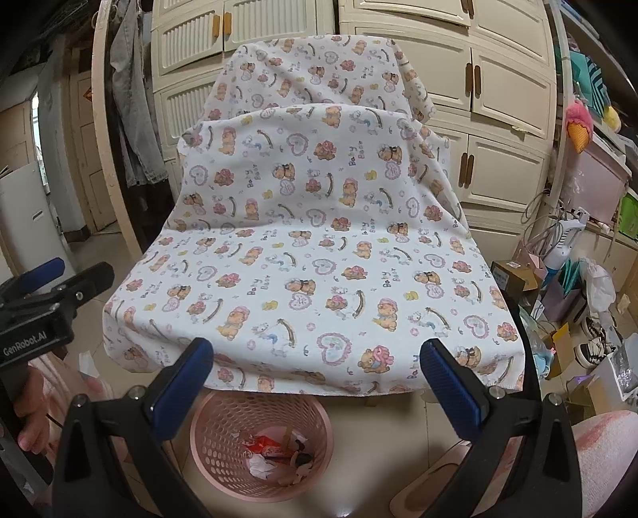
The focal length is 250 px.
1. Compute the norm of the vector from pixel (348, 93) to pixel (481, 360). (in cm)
approx. 55.4 cm
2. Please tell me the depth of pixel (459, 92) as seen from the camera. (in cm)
approx. 46.7 cm
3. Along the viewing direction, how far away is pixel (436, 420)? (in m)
approx. 0.489 m
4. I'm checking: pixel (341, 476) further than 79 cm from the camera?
nope
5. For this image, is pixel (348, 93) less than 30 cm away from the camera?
nope
